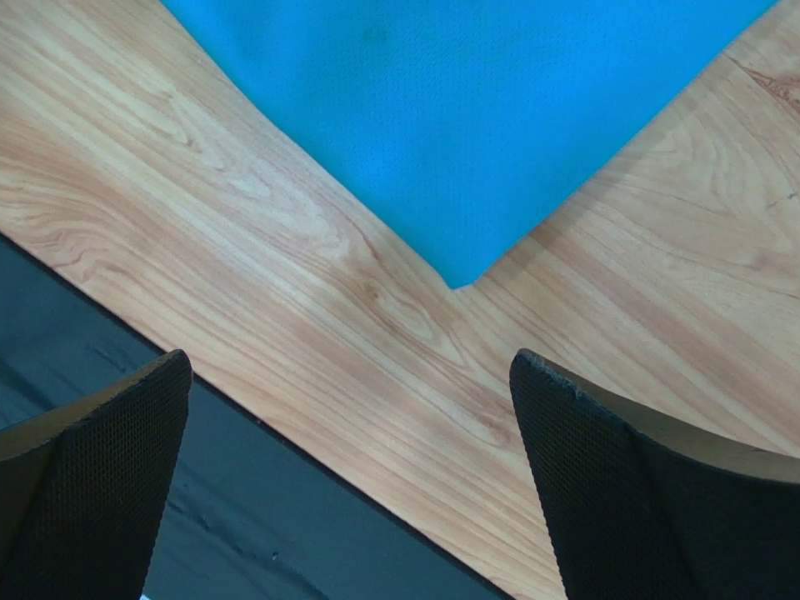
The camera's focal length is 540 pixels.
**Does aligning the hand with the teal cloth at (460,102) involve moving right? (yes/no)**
Yes.

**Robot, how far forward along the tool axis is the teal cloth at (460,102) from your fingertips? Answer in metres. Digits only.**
0.066

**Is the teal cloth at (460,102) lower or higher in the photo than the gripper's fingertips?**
Higher.

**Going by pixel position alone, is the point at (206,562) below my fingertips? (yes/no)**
Yes.

